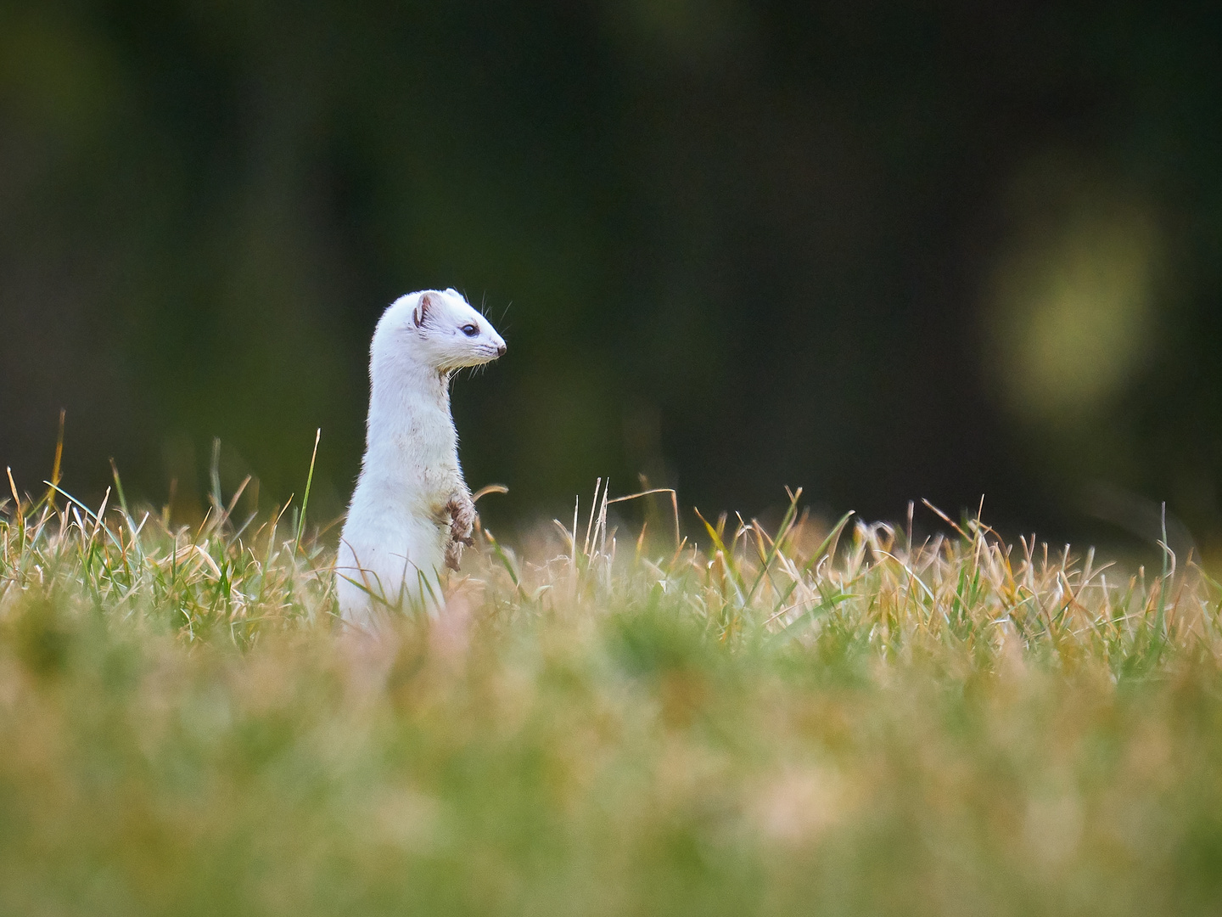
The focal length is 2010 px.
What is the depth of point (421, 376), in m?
0.807
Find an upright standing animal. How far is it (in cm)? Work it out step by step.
Pixel: (411, 458)
Edges: (374, 627), (438, 290)
Span in pixels = √((438 − 374)² + (627 − 290)²) = 343 px
Physical span ≈ 13.5 cm
Depth = focal length × physical span / span in pixels = 2010 × 13.5 / 343 = 79.1 cm
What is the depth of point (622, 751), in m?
0.625
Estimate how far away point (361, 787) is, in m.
0.598
